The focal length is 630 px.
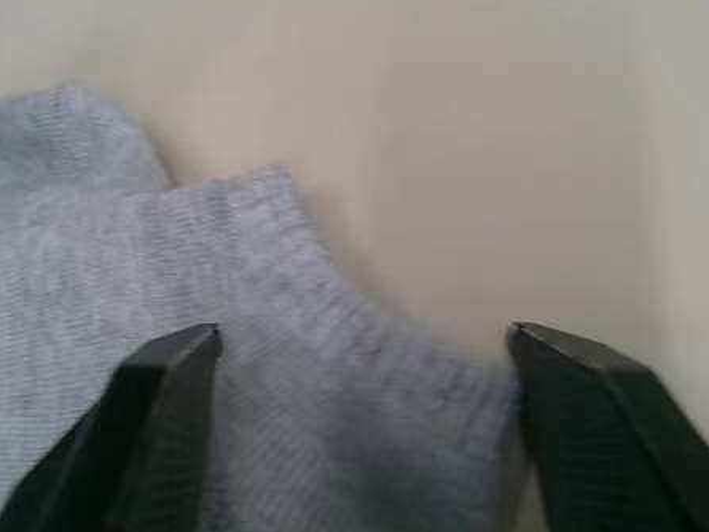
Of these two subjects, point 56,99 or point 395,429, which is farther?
point 56,99

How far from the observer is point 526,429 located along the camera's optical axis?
86 mm

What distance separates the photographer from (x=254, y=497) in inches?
3.43

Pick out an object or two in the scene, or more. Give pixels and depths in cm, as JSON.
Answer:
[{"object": "sock cuff", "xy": [346, 386], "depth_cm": 9.5}]

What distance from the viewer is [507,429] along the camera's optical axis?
3.40 inches

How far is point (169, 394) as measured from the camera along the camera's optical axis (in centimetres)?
7.2

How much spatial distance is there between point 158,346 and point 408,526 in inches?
1.63

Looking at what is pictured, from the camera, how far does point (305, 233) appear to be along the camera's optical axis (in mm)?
108

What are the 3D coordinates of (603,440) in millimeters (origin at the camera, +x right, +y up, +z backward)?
(28, -19, -69)

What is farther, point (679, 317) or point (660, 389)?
point (679, 317)

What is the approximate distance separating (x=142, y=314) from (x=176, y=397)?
0.126 feet

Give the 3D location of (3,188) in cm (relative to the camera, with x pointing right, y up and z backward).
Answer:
(-7.9, 1.7, -13.8)

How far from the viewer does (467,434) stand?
0.285 ft

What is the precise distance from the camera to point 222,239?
110 millimetres

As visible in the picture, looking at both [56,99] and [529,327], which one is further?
[56,99]

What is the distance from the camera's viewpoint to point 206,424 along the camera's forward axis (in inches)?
3.29

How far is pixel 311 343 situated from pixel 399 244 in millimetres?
28

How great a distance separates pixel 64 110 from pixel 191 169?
31mm
